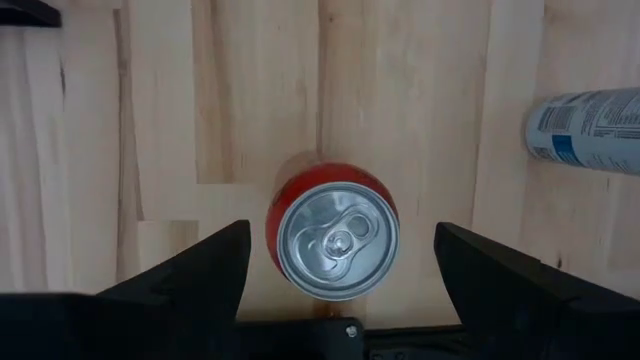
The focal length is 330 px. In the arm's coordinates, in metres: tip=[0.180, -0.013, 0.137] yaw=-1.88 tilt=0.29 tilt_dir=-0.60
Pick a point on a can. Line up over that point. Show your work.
Can: at (332, 216)
Going straight down, the gripper lands at: (340, 222)
Error right in the picture ≈ -0.004 m
Error up in the picture ≈ 0.003 m
Picture right, in the arm's axes = (cos(yaw), sin(yaw)) = (cos(-1.88), sin(-1.88)) = (-0.304, -0.953)
Picture up, in the arm's axes = (-sin(yaw), cos(yaw)) = (0.953, -0.304)
Move = error right * picture right + error up * picture up = -0.004 * (-0.304, -0.953) + 0.003 * (0.953, -0.304) = (0.004, 0.003) m
Target = tip + move = (0.180, -0.013) + (0.004, 0.003) = (0.184, -0.010) m
Length of the move = sqrt(0.004^2 + 0.003^2) = 0.005 m
Lined up to begin with (within 0.02 m)? 0.005 < 0.02, so yes
